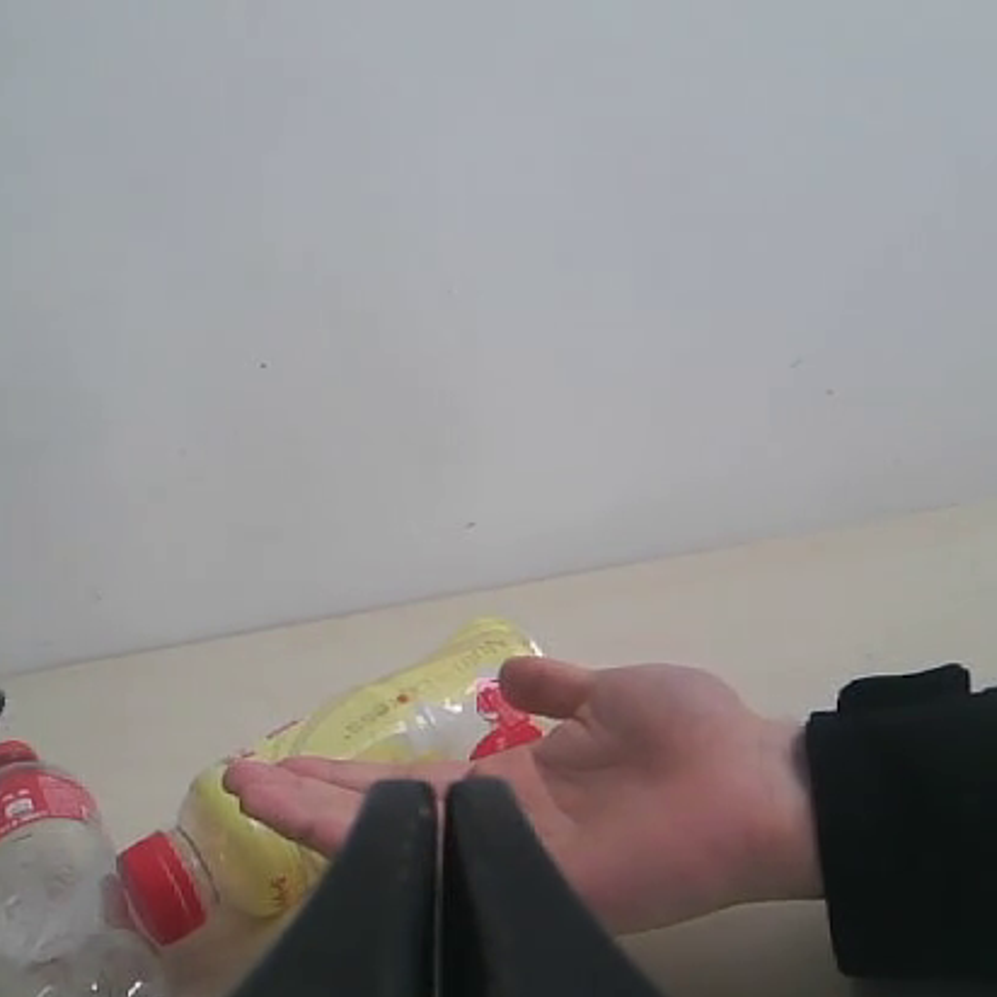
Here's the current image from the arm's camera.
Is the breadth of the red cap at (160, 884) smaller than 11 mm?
no

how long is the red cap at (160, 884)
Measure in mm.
39 mm

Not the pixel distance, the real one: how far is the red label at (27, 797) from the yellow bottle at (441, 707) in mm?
177 mm

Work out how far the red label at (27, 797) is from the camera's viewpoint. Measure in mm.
503 mm

